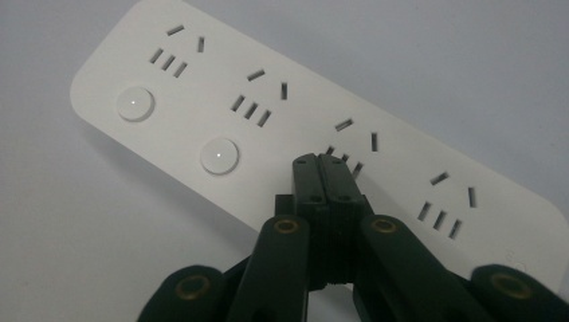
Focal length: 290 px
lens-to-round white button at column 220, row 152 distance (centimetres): 11.2
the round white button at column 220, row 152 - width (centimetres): 1.4
